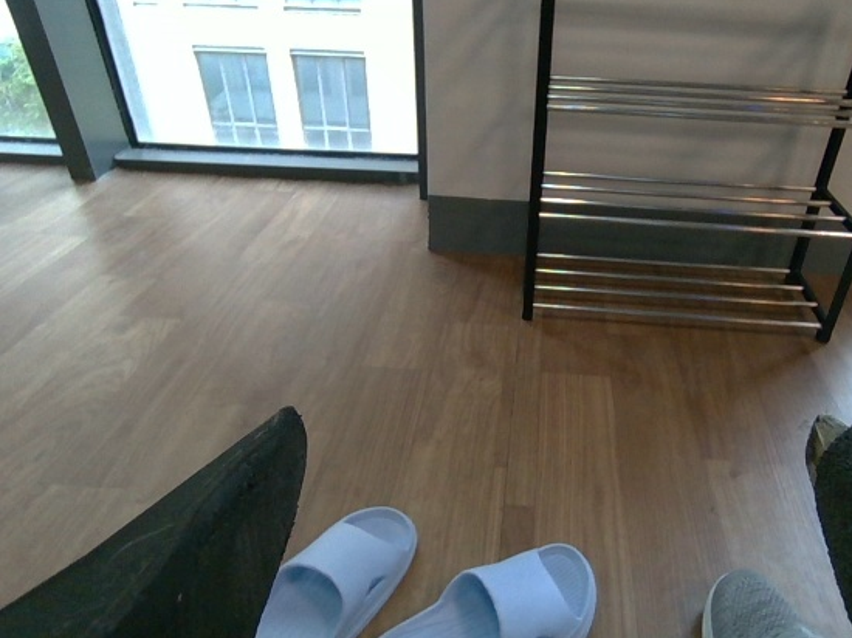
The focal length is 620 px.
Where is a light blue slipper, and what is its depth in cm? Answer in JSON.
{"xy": [329, 592], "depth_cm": 56.6}
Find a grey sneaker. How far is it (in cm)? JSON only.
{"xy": [752, 624], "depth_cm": 54.7}
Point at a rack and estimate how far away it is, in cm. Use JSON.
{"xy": [769, 307], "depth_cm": 105.1}
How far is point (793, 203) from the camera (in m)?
1.094
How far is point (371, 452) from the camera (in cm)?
75.5
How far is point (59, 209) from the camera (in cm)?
135.2
